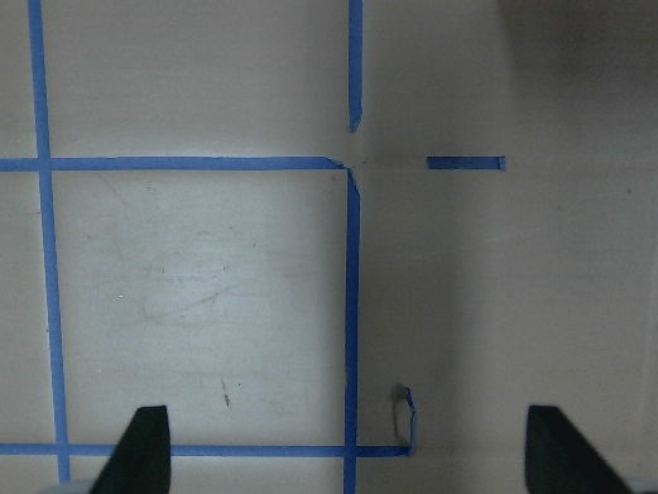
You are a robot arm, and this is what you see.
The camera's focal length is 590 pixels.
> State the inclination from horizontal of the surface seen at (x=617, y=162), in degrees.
0
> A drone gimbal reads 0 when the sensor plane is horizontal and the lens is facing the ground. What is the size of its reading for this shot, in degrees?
13
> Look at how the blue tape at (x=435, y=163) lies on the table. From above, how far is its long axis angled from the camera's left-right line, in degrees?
0
